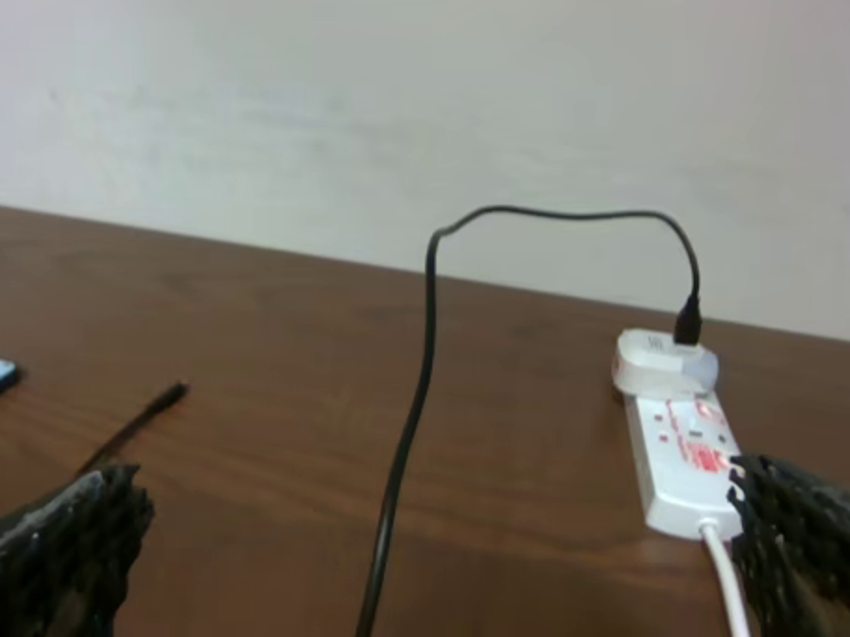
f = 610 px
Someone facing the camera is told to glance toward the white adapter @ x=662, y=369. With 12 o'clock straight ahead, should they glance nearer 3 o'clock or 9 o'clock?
9 o'clock.
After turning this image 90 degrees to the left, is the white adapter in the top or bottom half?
Top.
